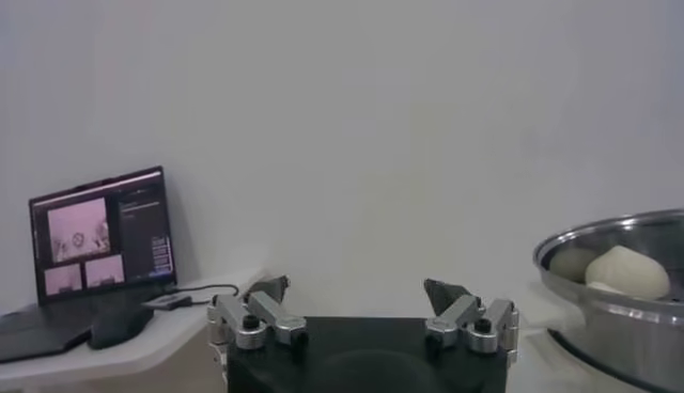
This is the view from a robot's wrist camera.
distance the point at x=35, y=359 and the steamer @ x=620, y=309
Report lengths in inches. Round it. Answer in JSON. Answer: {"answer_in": 28}
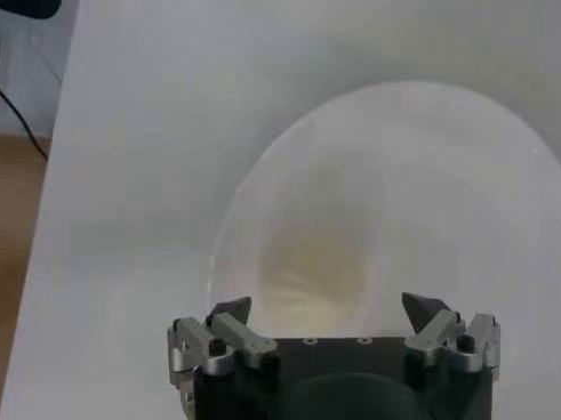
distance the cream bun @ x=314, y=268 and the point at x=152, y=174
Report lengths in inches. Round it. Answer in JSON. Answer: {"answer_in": 5}
